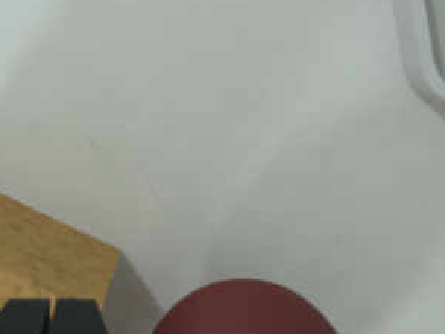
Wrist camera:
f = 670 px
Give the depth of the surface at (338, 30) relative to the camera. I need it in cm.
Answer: ~24.6 centimeters
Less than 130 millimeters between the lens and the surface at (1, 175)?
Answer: nope
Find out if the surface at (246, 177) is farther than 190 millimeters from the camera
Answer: yep
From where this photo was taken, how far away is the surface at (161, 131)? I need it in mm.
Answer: ~242 millimeters
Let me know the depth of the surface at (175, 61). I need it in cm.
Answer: ~24.2 centimeters
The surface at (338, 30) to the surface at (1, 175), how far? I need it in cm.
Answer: ~13.2 centimeters
